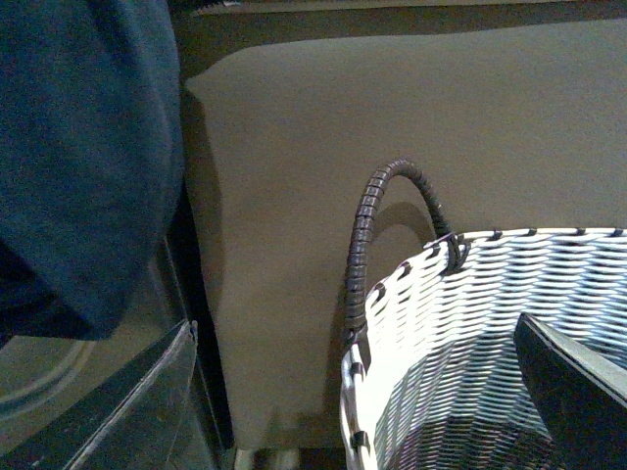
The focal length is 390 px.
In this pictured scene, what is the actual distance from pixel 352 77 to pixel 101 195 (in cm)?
18.2

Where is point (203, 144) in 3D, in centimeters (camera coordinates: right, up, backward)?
(-8.5, 7.3, -29.9)

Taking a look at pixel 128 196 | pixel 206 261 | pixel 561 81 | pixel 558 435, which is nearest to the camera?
pixel 558 435

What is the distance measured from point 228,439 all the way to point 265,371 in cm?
14.6

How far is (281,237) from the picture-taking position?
337 millimetres

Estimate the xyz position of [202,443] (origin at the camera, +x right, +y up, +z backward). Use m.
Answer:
(-0.131, -0.239, -0.455)

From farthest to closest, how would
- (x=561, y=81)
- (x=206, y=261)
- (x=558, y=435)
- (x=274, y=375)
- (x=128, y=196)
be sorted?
(x=274, y=375), (x=206, y=261), (x=561, y=81), (x=128, y=196), (x=558, y=435)

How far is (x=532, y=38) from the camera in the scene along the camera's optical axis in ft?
0.856

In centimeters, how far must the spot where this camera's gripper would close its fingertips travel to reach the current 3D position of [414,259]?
18.8

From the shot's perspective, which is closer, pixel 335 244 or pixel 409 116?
pixel 409 116

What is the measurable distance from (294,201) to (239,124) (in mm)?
73

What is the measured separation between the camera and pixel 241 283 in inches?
14.30

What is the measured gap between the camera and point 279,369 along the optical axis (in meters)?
0.415

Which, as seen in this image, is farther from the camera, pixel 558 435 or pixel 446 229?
pixel 446 229

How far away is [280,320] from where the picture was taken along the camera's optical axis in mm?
383

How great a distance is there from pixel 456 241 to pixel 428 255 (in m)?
0.031

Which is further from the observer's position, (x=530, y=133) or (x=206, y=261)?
(x=206, y=261)

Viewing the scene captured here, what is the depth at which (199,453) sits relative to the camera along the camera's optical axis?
46.4 cm

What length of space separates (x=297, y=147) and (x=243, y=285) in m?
0.142

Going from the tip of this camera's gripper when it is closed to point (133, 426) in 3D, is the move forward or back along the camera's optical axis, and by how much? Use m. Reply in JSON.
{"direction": "back", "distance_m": 0.028}

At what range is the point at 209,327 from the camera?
41.1cm

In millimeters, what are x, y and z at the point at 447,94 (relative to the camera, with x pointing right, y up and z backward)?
(95, 104, -278)

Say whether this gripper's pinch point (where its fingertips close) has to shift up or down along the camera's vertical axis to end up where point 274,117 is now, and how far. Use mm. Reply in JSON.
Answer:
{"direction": "up", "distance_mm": 112}

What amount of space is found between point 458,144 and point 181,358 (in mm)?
269

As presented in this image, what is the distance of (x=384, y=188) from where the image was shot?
8.84 inches

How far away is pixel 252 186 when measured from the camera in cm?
31.5

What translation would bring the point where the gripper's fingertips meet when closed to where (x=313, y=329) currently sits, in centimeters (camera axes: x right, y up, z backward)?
(-0.8, -6.6, -28.7)
